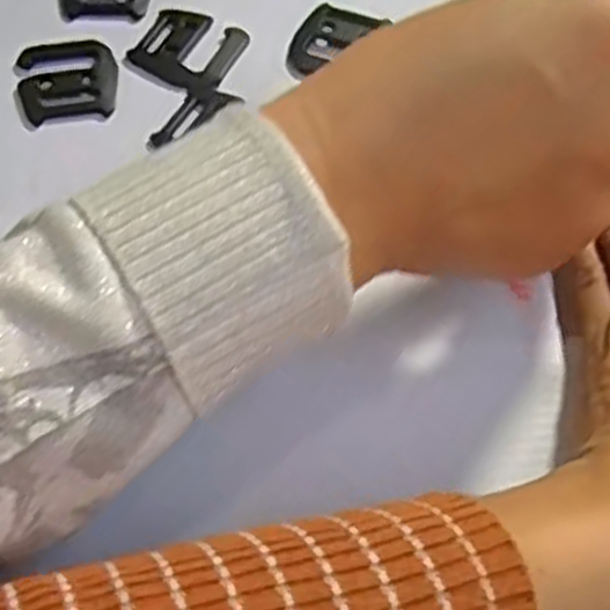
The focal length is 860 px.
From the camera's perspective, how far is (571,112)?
20.3 centimetres

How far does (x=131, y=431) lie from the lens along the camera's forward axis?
18.9 cm

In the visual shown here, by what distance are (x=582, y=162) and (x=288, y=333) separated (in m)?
0.080

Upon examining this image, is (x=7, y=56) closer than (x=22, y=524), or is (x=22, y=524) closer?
(x=22, y=524)

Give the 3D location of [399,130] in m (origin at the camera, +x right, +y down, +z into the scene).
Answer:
(0.022, -0.041, 0.205)

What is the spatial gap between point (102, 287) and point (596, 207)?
0.399 feet

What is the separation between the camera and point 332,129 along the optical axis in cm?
20.4

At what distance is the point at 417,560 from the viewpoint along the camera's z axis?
0.180 m

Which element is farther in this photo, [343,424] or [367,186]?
[343,424]

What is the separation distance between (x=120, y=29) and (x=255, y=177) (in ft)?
0.615

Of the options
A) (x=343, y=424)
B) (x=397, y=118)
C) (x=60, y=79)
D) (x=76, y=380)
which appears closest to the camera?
(x=76, y=380)

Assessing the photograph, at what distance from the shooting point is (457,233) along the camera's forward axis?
0.217 m

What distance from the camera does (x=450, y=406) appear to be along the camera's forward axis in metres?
0.262

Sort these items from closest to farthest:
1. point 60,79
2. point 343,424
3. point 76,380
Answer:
point 76,380 < point 343,424 < point 60,79

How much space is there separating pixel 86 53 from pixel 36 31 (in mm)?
23

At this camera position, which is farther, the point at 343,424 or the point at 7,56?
the point at 7,56

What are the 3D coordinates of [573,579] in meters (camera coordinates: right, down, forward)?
(0.060, 0.061, 0.187)

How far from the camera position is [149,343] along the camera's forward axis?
0.606 ft

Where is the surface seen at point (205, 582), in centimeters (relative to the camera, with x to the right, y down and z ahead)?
(-2.1, 5.8, 17.5)

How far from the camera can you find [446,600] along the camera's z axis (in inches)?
6.91

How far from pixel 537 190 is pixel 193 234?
8.5 cm

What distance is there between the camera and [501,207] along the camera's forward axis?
0.698 ft

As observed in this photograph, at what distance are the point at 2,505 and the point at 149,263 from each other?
6.0 centimetres
